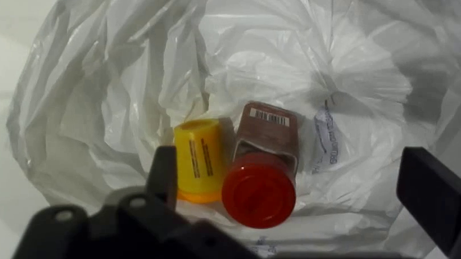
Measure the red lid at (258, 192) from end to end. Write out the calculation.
Physical size ~ 4.5 cm
Edge pixels: (258, 152), (258, 228)
Size in pixels = 228 - 152 = 76 px
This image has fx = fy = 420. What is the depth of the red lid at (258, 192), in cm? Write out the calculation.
Depth = focal length * physical size / size in pixels = 420 * 4.5 / 76 = 24.9 cm
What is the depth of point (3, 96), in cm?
38.0
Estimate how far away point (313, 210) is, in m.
0.340
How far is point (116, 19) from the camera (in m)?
0.272
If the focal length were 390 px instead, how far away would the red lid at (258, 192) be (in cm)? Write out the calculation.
Depth = focal length * physical size / size in pixels = 390 * 4.5 / 76 = 23.1 cm
